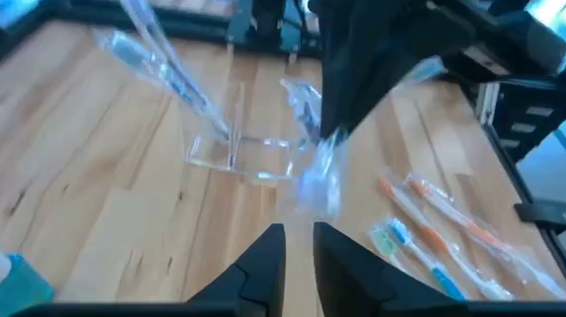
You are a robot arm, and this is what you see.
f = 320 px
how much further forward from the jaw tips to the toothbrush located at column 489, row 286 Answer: 0.164 m
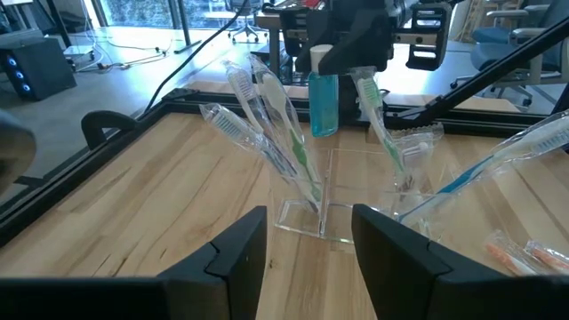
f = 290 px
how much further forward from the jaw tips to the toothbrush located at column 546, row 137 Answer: 0.116 m
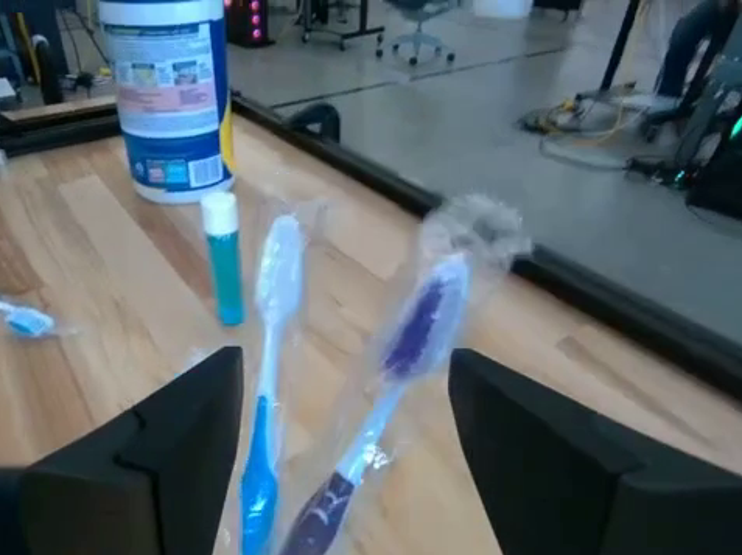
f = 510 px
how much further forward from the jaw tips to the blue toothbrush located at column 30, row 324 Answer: 0.224 m
